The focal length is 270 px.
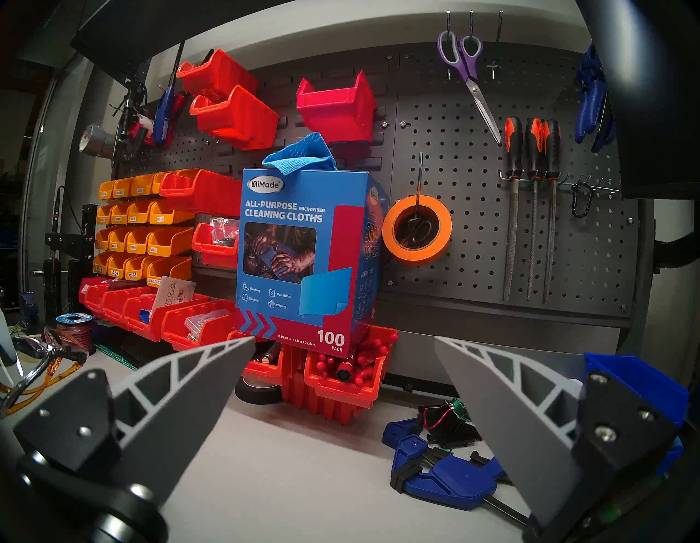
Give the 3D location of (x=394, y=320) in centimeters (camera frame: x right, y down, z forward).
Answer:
(9.9, 10.4, 53.6)

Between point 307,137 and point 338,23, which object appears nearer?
point 307,137

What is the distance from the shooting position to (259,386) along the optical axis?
48.6 cm

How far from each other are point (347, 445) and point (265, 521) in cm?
16.9

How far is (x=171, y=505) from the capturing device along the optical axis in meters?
0.23

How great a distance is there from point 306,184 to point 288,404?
1.278ft

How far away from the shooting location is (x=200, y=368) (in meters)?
0.07

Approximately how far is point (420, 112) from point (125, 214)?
2.573ft

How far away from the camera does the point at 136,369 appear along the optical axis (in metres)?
0.51

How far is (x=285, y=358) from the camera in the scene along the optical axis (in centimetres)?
37.8

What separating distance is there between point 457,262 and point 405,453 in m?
0.31

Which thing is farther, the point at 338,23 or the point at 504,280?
the point at 338,23

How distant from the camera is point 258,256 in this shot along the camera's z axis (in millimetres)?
364

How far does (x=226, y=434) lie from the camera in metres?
0.37

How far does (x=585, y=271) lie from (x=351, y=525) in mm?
504

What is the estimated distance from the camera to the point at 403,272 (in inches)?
19.49

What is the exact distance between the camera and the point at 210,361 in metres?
0.08

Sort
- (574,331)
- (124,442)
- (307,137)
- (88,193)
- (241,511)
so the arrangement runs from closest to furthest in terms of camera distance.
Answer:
(124,442), (241,511), (307,137), (574,331), (88,193)

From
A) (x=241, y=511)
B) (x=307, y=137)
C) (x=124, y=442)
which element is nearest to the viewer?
(x=124, y=442)

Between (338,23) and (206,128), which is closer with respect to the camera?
(206,128)

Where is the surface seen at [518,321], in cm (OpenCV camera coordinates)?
(31.5, 9.6, 45.7)

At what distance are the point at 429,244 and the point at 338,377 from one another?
0.25m

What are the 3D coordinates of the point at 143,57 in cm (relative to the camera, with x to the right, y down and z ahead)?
(-66.7, -70.1, 68.1)
